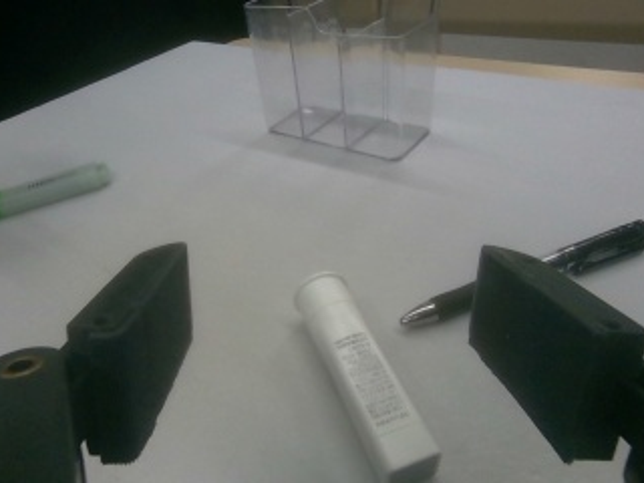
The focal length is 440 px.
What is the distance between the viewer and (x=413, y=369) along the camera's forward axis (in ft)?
0.62

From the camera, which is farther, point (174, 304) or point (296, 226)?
point (296, 226)

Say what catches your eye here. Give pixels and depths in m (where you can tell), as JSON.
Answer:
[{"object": "pen", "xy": [560, 262]}, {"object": "white tube", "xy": [369, 383], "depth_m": 0.161}]

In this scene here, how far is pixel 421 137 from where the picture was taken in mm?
342

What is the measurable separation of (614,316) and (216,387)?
15.9 centimetres

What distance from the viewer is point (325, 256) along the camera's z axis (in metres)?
0.25

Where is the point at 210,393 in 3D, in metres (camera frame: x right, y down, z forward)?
(-0.049, 0.066, 0.187)

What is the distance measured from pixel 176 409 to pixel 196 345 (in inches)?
1.32

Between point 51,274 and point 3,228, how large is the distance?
0.276ft

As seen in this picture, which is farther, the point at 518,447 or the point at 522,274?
the point at 518,447

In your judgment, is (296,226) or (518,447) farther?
(296,226)

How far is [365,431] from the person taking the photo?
15.2 centimetres

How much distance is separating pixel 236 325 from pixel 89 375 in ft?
0.51

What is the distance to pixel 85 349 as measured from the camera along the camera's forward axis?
6.2cm

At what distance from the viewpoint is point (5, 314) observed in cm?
23.2

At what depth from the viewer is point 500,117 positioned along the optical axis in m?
0.36

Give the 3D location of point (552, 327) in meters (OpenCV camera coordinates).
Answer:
(0.038, 0.014, 0.075)

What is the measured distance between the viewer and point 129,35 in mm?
797
